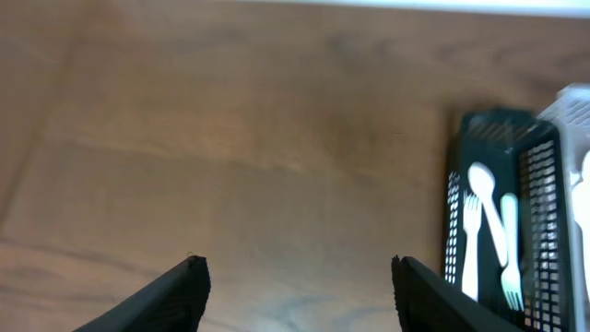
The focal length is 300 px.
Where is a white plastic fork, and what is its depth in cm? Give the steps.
Location: (509, 204)
Edge pixels: (505, 194), (513, 310)
Span in pixels = √((513 − 505)² + (310 − 194)²) = 116 px
Real span ≈ 16.2 cm
Depth = focal length × real span ÷ span in pixels = 300 × 16.2 ÷ 116 = 41.9 cm
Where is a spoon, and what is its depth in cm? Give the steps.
Location: (482, 181)
Edge pixels: (475, 162), (505, 244)
Span in pixels = √((505 − 475)² + (244 − 162)²) = 87 px
Real span ≈ 12.7 cm
Depth = focal length × real span ÷ span in pixels = 300 × 12.7 ÷ 87 = 43.8 cm
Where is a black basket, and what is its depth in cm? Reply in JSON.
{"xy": [504, 139], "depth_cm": 44.2}
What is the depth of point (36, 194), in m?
0.522
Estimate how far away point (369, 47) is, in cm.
54.6
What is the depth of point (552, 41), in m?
0.521
